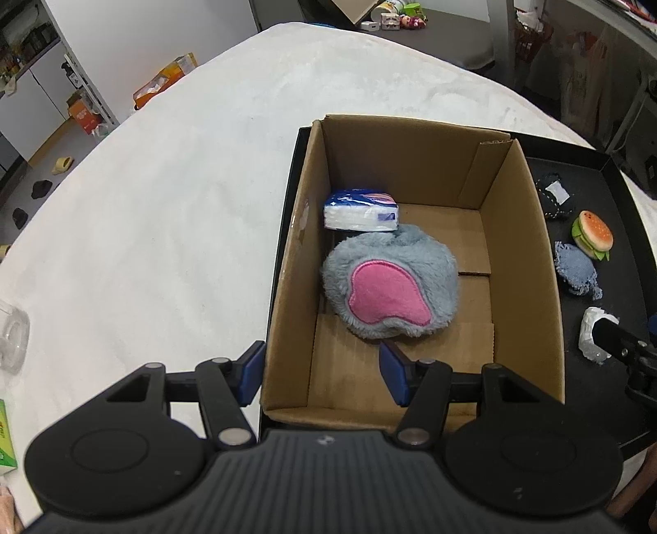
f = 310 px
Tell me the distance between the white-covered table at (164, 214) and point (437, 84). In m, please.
Approximately 0.415 m
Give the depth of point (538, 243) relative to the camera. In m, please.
Approximately 0.155 m
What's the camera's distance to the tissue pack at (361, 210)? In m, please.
Approximately 0.203 m
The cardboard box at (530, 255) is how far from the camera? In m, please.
Approximately 0.165 m
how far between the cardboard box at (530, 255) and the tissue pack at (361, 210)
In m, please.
Approximately 0.118 m
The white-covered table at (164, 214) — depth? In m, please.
Approximately 0.333 m
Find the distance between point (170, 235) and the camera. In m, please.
Approximately 0.315 m
